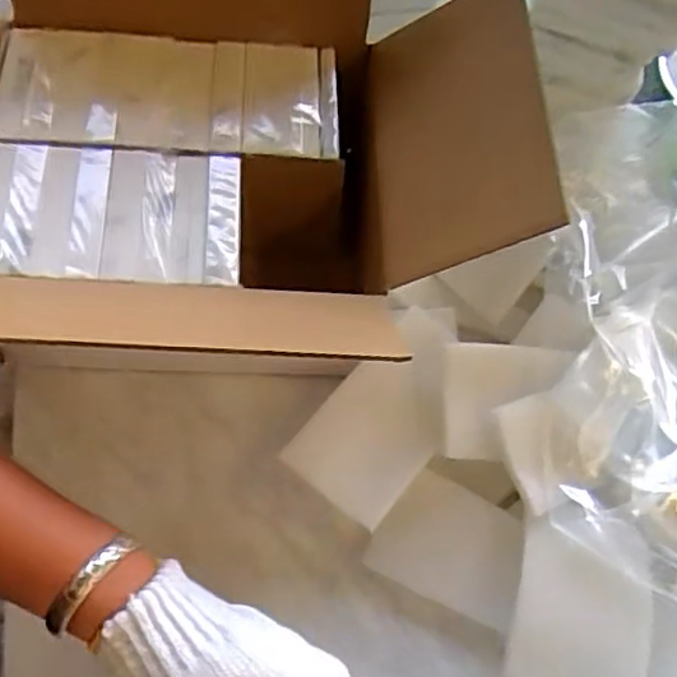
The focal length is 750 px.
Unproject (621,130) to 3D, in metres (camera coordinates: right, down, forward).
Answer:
(0.210, -0.154, 0.582)

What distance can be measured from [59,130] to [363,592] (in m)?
0.358

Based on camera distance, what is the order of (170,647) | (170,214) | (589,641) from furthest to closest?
1. (170,214)
2. (589,641)
3. (170,647)

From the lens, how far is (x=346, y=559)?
47.5 cm

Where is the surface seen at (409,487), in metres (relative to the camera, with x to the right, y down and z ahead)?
(0.045, 0.096, 0.479)

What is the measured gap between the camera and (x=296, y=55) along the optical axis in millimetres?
550

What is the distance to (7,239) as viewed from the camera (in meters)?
0.444

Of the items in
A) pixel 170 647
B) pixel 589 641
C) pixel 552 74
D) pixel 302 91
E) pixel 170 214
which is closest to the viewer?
pixel 170 647

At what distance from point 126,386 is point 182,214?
13.1 centimetres

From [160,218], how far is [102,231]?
0.036m

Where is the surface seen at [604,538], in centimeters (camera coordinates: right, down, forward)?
(15.5, 11.8, 44.3)

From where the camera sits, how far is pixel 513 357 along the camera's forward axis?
49.7 centimetres

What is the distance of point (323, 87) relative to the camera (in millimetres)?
533

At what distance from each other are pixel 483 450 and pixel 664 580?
125 millimetres

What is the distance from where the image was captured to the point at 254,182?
0.524m

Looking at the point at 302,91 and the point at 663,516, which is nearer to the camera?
the point at 663,516

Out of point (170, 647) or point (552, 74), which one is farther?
point (552, 74)

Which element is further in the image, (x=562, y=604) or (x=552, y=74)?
(x=552, y=74)

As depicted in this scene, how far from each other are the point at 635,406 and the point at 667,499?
0.060 metres

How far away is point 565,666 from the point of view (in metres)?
0.427

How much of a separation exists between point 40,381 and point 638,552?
0.401 meters

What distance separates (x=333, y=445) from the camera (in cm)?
47.0

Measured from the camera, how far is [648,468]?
46.8 cm
